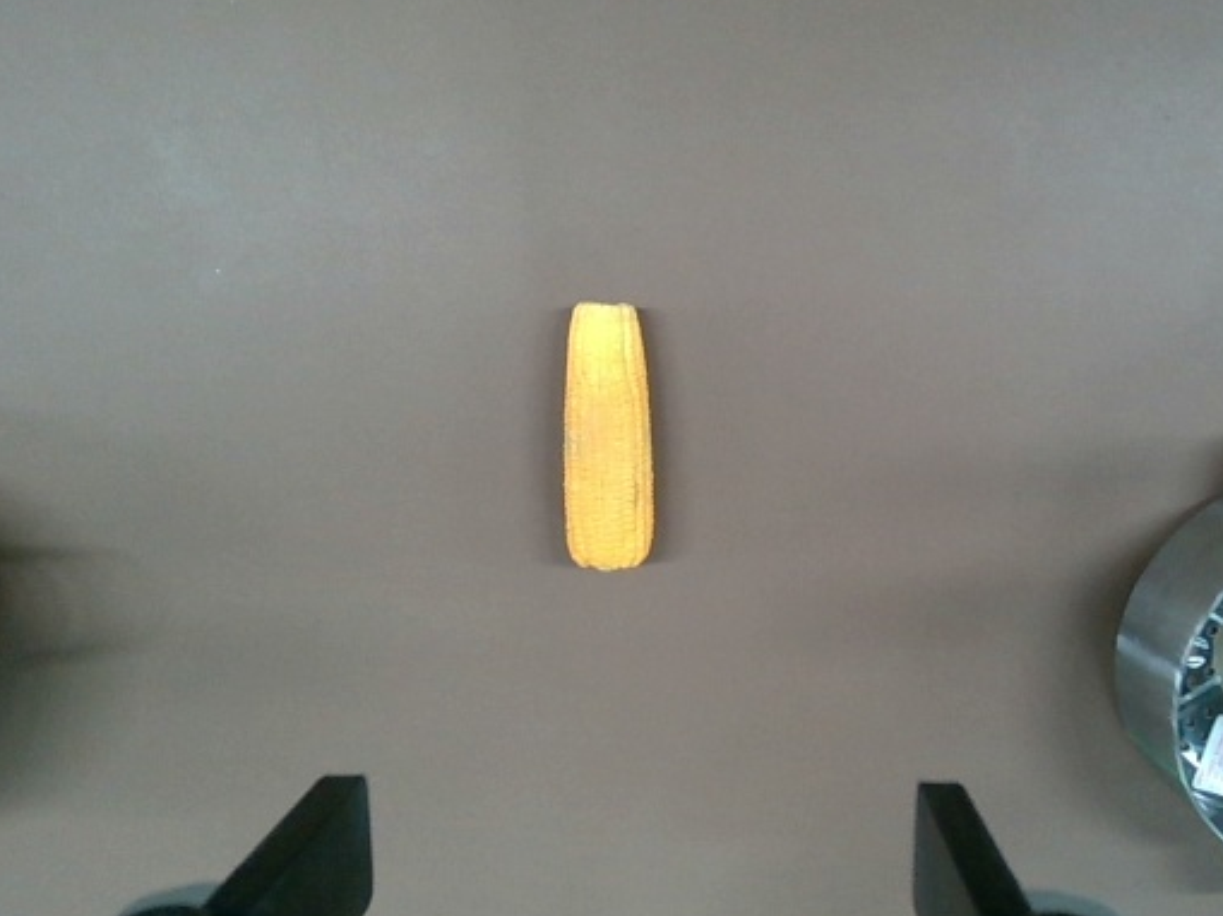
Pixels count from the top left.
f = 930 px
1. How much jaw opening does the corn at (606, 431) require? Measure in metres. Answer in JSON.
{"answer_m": 0.047}
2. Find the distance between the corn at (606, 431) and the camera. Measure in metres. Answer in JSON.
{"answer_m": 0.519}
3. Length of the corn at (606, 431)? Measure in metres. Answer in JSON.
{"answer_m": 0.149}
